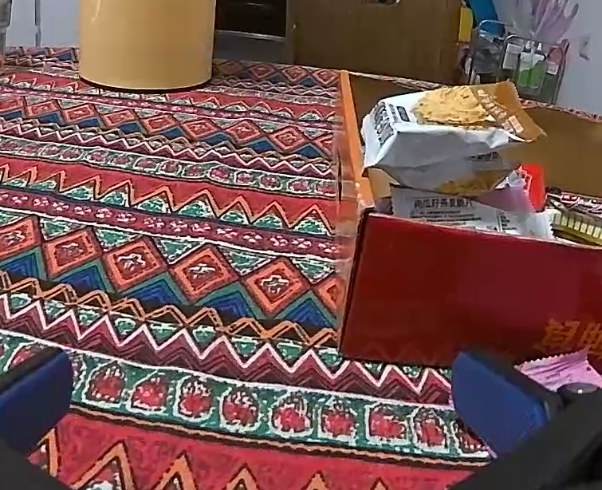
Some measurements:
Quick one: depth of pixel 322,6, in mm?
1103 millimeters
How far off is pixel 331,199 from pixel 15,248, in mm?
198 millimeters
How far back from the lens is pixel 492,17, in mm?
2477 millimeters
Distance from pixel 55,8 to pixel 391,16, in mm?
1974 millimeters
